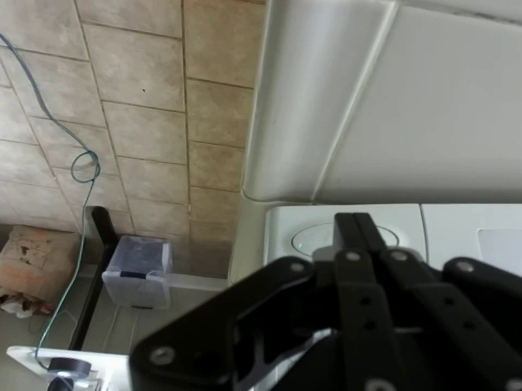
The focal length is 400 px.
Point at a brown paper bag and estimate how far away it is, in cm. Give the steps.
Pixel: (30, 273)
Edge pixels: (23, 307), (35, 228)
Size in pixels = sqrt((35 - 23)^2 + (307 - 228)^2) = 80 px
Real size: about 42.0 cm
Depth = focal length * real size / size in pixels = 400 * 42.0 / 80 = 210.0 cm
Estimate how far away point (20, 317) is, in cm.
217.1
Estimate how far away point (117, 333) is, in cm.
242.4
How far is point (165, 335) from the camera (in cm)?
9.1
